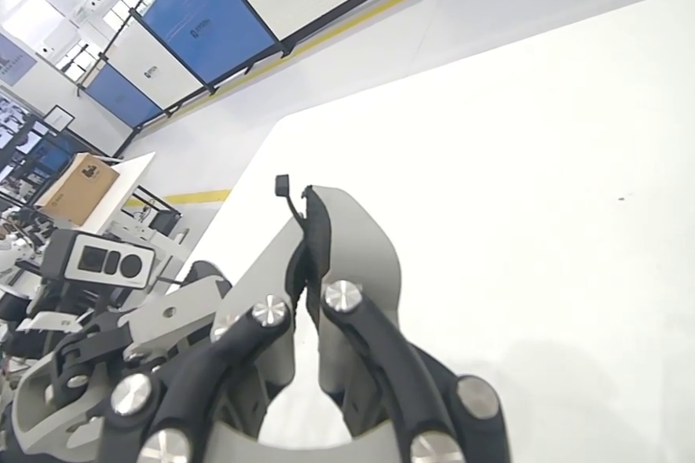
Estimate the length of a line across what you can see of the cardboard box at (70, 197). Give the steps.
Physical size ≈ 31.4 cm
Edges: (55, 219), (100, 158)
Apparent size = √((100 - 55)² + (219 - 158)²) = 76 px
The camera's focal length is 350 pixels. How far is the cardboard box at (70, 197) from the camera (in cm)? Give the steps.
Depth = focal length · physical size / apparent size = 350 · 31.4 / 76 = 144.6 cm
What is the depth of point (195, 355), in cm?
7.7
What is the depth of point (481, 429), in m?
0.067
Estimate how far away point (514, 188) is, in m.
0.300
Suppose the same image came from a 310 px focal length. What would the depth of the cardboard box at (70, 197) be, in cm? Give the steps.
Depth = focal length · physical size / apparent size = 310 · 31.4 / 76 = 128.1 cm
